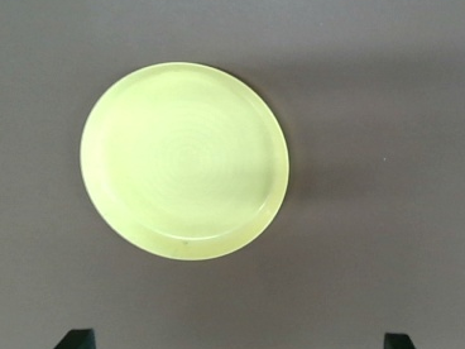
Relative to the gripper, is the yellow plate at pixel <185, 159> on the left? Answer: Yes
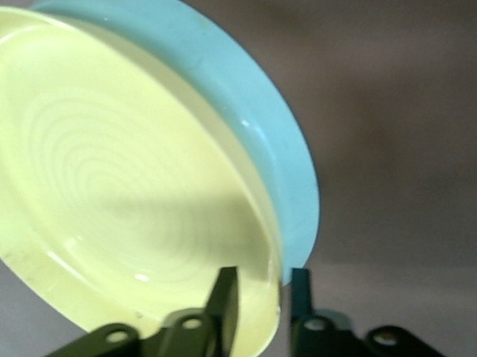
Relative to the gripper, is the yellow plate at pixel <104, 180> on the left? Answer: Yes
